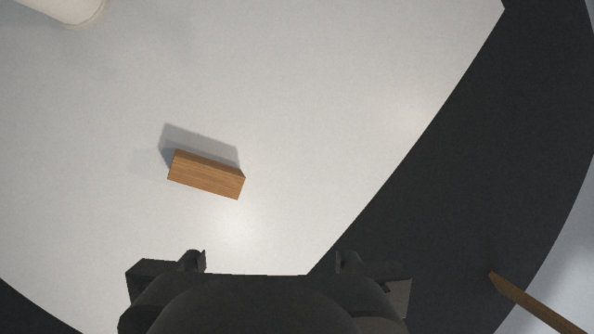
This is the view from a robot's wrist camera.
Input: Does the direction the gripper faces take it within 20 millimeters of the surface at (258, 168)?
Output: No.
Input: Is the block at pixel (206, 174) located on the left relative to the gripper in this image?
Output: Yes.
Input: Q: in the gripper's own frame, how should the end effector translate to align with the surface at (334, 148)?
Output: Shift 91 millimeters to the right and 56 millimeters up.
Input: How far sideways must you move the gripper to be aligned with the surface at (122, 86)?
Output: I'd say 221 millimeters to the left.
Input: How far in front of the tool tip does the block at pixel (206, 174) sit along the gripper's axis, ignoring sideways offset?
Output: 231 millimeters forward.
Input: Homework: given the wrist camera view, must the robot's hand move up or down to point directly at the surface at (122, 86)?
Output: Up, in its own frame.
